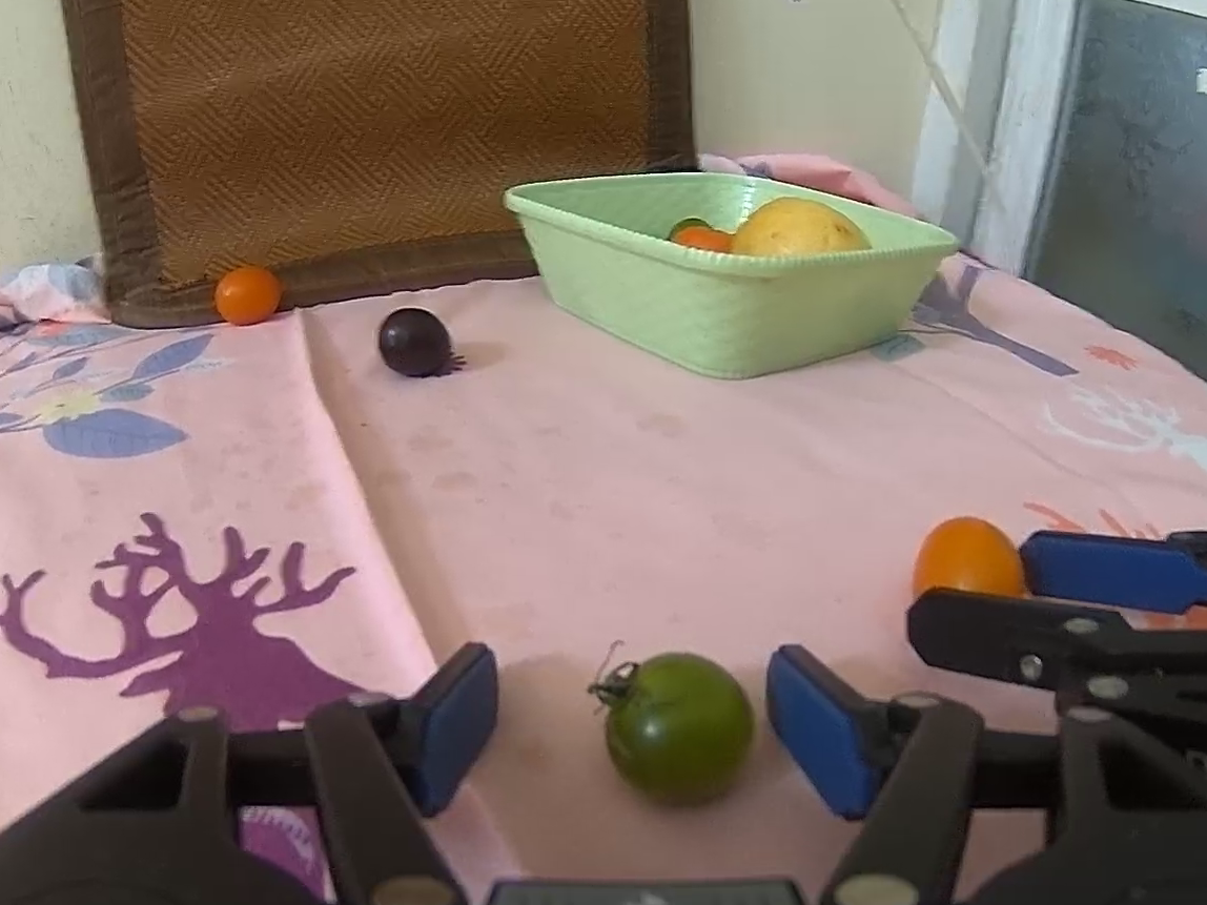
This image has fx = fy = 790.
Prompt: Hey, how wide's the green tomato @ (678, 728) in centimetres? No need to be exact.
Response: 3 centimetres

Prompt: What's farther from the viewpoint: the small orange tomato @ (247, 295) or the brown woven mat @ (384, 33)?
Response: The brown woven mat

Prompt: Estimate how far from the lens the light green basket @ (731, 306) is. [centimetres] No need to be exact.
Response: 28 centimetres

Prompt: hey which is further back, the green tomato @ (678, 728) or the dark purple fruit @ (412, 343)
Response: The dark purple fruit

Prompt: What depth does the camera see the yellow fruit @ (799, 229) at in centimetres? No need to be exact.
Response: 30 centimetres

